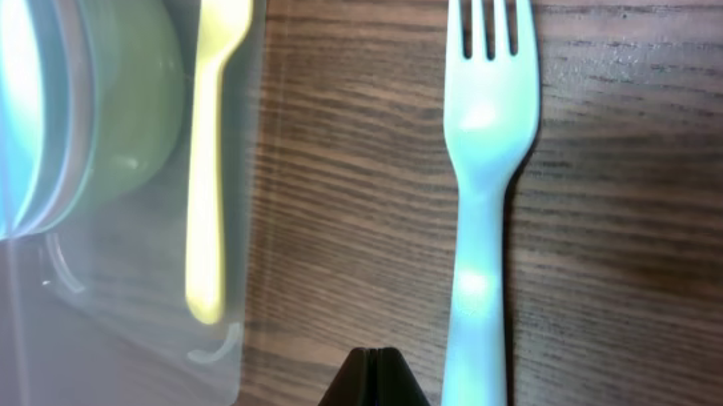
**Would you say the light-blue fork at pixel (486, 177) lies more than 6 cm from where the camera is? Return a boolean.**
true

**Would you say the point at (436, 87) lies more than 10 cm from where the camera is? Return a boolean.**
true

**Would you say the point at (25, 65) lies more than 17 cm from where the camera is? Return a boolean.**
false

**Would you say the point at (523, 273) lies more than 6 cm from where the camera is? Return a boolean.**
true

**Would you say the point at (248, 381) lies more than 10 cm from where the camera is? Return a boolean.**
true

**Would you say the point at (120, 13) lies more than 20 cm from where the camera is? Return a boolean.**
false

